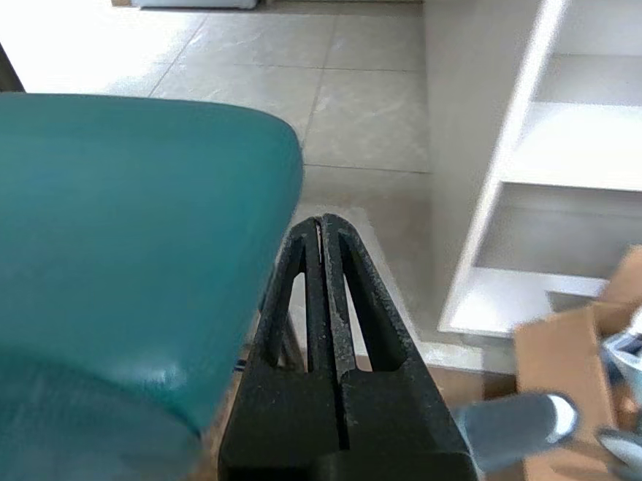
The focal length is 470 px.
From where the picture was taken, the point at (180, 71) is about 183 centimetres away.
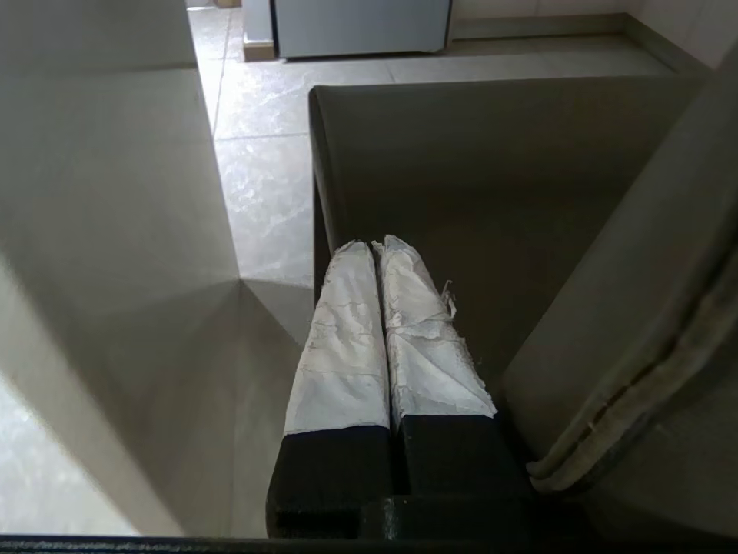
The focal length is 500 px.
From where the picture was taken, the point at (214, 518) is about 60 centimetres away.
